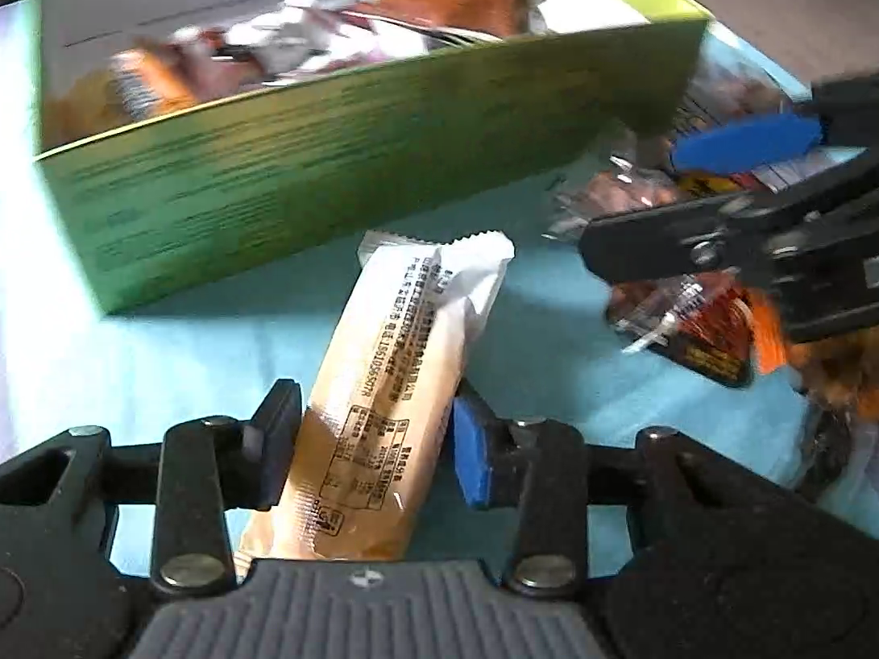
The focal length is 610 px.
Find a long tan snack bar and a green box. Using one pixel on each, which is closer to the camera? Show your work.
Long tan snack bar: pixel (392, 399), depth ≈ 14.3 cm
Green box: pixel (352, 174), depth ≈ 20.0 cm
Depths: 14.3 < 20.0
Closer to the camera: long tan snack bar
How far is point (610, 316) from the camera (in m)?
0.196
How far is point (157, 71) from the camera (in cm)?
20.7
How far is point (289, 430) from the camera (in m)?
0.129
